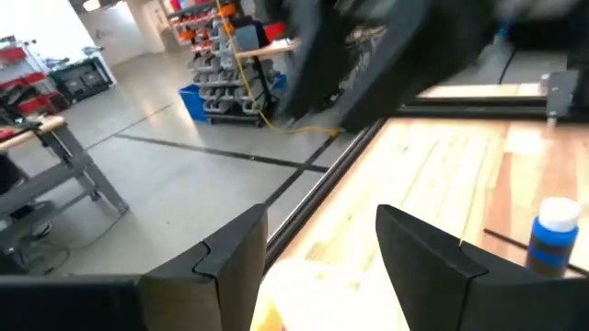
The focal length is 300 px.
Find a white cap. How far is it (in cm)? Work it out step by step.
Location: (559, 215)
Edge pixels: (560, 198), (560, 232)
Apparent span = 232 - 198 = 34 px
True span: about 3.2 cm
Depth = focal length * true span / apparent span = 300 * 3.2 / 34 = 28.2 cm
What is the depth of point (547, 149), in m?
0.49
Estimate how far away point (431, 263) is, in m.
0.07
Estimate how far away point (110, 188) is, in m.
2.35
